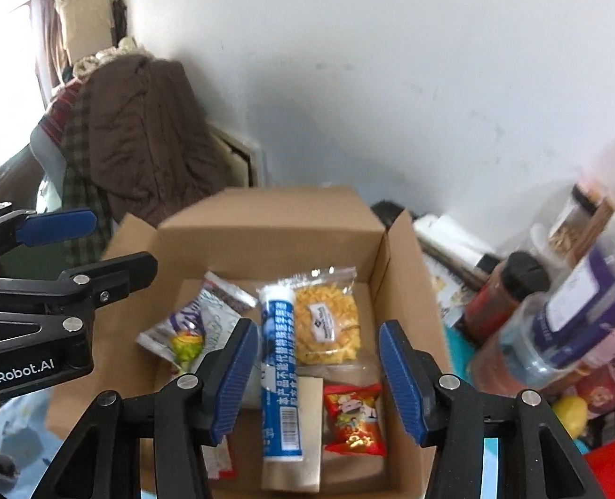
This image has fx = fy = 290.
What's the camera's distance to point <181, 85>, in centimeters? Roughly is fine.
62 cm
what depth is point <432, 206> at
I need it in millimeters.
433 mm
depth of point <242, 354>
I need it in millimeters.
92 mm
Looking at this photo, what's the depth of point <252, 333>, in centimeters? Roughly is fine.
11 cm
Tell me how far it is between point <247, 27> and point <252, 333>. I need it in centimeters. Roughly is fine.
75 cm
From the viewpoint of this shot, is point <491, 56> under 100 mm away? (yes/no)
no
